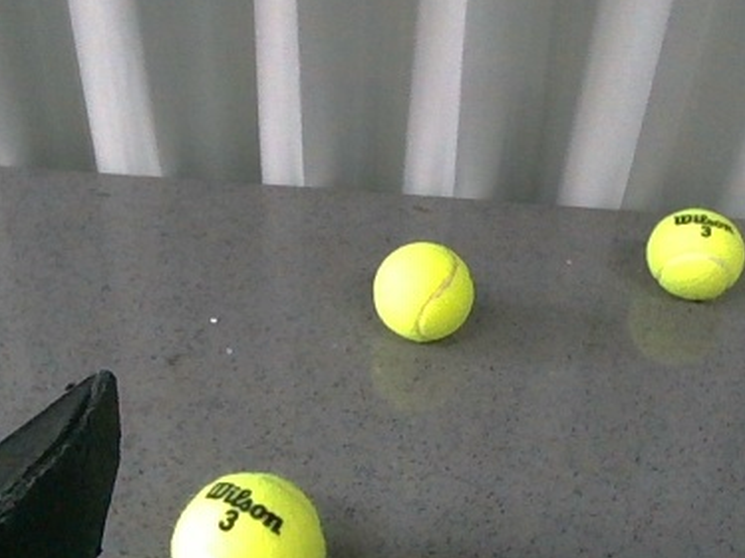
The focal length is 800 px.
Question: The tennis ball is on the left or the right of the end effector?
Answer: Left

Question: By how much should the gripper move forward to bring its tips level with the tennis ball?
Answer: 0.143 meters

